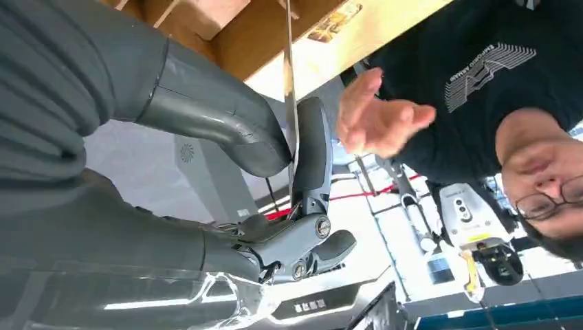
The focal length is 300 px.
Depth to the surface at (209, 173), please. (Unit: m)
roughly 1.324 metres
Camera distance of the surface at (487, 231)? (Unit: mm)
roughly 1608 millimetres
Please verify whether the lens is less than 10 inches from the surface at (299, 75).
no
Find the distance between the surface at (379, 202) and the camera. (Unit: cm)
roughly 630.8 centimetres
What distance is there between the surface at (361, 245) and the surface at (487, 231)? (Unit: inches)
roughly 161.8 inches
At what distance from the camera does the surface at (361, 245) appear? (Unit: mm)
roughly 5555 millimetres
